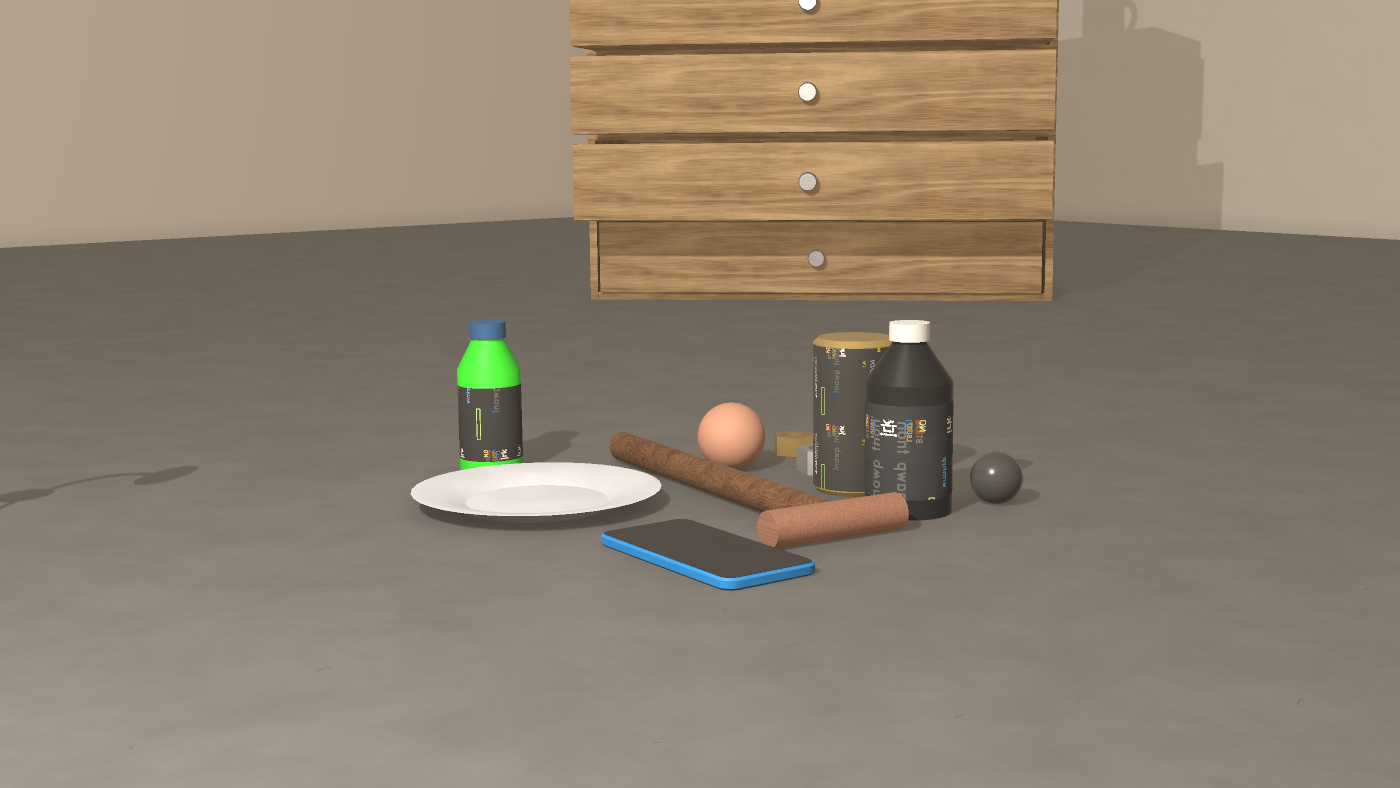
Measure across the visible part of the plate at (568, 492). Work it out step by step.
Physical span ≈ 18.7 cm
Edge pixels: (411, 492), (656, 492)
Span in pixels = 656 - 411 = 245 px
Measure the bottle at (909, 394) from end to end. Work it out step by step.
Physical span ≈ 13.7 cm
Edge pixels: (908, 508), (910, 320)
Span in pixels = √((910 - 908)² + (508 - 320)²) = 188 px
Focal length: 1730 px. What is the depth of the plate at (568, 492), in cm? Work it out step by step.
Distance = focal length · physical span / span in pixels = 1730 · 18.7 / 245 = 132.0 cm
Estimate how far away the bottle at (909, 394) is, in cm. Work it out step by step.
Distance = focal length · physical span / span in pixels = 1730 · 13.7 / 188 = 126.1 cm
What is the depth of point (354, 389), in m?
1.90
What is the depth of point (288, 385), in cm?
193.2
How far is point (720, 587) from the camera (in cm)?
108.8
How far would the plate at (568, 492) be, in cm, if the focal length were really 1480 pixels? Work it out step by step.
Distance = focal length · physical span / span in pixels = 1480 · 18.7 / 245 = 113.0 cm
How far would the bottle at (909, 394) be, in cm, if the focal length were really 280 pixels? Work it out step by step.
Distance = focal length · physical span / span in pixels = 280 · 13.7 / 188 = 20.4 cm
